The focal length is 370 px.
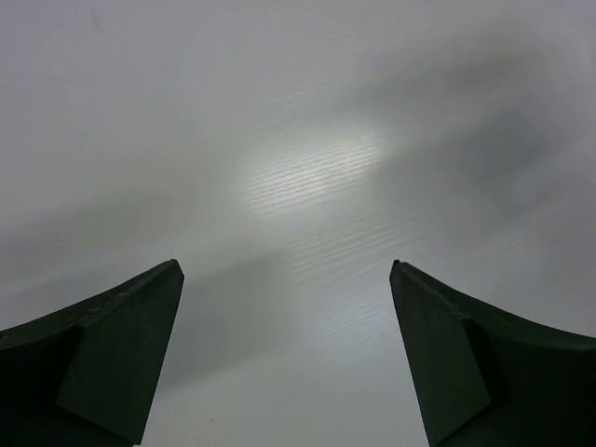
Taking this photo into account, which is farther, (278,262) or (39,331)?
(278,262)

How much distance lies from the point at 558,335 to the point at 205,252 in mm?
218

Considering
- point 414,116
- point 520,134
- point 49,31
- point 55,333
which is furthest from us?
point 520,134

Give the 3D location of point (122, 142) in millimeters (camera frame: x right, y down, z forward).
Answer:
(-118, -54, 239)

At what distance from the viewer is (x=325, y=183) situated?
0.274 m

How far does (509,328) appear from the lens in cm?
7.8

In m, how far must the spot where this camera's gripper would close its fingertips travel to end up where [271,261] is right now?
0.118

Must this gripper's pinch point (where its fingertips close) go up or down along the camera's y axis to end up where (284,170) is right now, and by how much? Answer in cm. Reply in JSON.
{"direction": "up", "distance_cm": 5.7}

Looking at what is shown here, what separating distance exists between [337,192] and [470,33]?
179 millimetres

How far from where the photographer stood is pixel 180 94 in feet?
0.811

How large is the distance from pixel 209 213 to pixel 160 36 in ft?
0.403

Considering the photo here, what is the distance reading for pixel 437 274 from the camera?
0.301m

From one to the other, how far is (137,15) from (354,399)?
0.318 metres

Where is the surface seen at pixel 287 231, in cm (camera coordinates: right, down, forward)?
(-1.1, 0.6, 26.8)

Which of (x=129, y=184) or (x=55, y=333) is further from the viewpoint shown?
(x=129, y=184)

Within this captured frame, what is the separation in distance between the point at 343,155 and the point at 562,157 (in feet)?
0.702

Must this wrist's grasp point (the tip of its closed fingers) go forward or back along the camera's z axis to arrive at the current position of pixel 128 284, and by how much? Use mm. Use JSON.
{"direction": "back", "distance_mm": 34}

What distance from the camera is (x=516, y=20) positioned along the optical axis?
12.36 inches

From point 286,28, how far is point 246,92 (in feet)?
0.187

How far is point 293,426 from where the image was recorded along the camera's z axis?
27.4 cm

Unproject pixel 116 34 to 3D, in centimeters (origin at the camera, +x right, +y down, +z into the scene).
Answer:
(-12.1, -12.3, 23.6)

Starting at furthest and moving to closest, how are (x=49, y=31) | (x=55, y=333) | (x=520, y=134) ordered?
(x=520, y=134)
(x=49, y=31)
(x=55, y=333)

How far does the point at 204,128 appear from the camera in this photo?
0.252 meters

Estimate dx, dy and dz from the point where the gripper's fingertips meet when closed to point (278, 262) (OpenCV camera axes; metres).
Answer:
(-0.010, 0.009, 0.118)

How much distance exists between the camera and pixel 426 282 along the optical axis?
0.376 feet

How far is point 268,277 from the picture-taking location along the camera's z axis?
0.873ft
